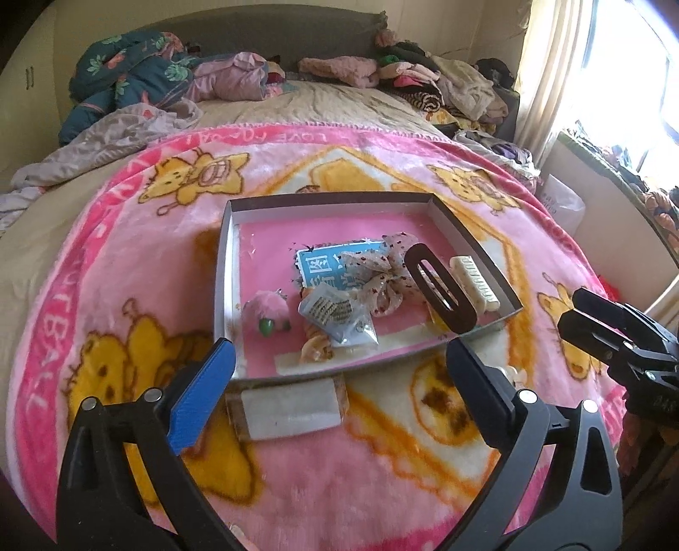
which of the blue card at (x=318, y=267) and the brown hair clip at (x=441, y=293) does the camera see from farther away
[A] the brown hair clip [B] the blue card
B
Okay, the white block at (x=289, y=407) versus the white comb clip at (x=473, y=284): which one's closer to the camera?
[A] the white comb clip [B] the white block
B
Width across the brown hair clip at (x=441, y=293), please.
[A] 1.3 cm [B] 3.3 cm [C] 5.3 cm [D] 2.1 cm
B
